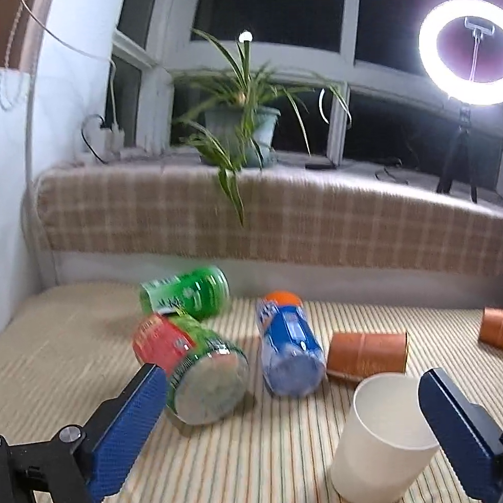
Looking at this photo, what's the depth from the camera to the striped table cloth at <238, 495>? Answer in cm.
20.8 centimetres
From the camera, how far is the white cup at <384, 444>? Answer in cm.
16.6 centimetres
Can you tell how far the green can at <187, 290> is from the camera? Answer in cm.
40.8 centimetres
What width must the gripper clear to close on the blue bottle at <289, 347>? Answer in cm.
5.9 centimetres
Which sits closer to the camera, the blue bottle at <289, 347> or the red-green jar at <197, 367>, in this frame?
the red-green jar
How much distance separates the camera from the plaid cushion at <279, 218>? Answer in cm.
48.2 centimetres
